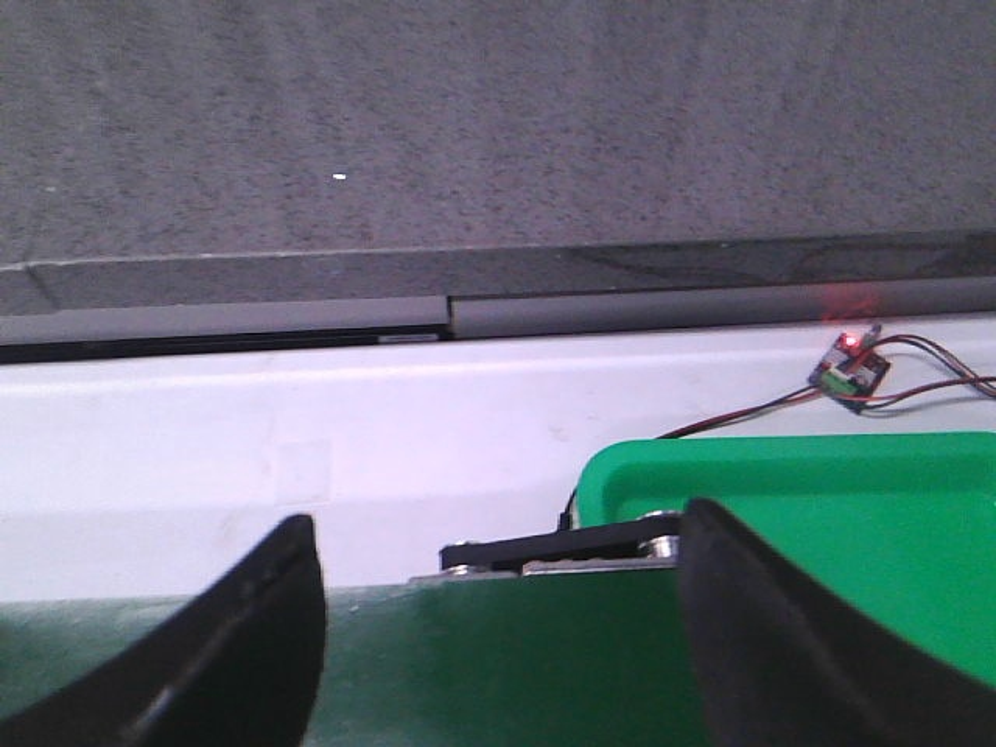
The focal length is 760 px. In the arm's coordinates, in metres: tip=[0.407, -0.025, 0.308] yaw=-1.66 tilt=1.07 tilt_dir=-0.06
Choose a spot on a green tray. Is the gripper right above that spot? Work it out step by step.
Green tray: pixel (810, 515)
Where the gripper would land: below the image
Offset right in the image ≈ 0.154 m
Offset up in the image ≈ 0.151 m
Image right, in the arm's axes = (cos(yaw), sin(yaw)) = (cos(-1.66), sin(-1.66)) = (-0.089, -0.996)
Image up, in the arm's axes = (-sin(yaw), cos(yaw)) = (0.996, -0.089)
Move = offset right × image right + offset up × image up = 0.154 × (-0.089, -0.996) + 0.151 × (0.996, -0.089) = (0.137, -0.167) m
New position = tip + move = (0.407, -0.025) + (0.137, -0.167) = (0.544, -0.192) m
Length of the move = √(0.137² + (-0.167)²) = 0.216 m
Lined up (within 0.02 m)? 0.216 ≥ 0.02, so no
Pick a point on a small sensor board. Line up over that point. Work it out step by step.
Small sensor board: pixel (852, 369)
Where the gripper would land: below the image
Offset right in the image ≈ 0.204 m
Offset up in the image ≈ 0.244 m
Image right, in the arm's axes = (cos(yaw), sin(yaw)) = (cos(-1.66), sin(-1.66)) = (-0.089, -0.996)
Image up, in the arm's axes = (-sin(yaw), cos(yaw)) = (0.996, -0.089)
Move = offset right × image right + offset up × image up = 0.204 × (-0.089, -0.996) + 0.244 × (0.996, -0.089) = (0.225, -0.225) m
New position = tip + move = (0.407, -0.025) + (0.225, -0.225) = (0.632, -0.250) m
Length of the move = √(0.225² + (-0.225)²) = 0.318 m
Already lined up (within 0.02 m)? 0.318 ≥ 0.02, so no
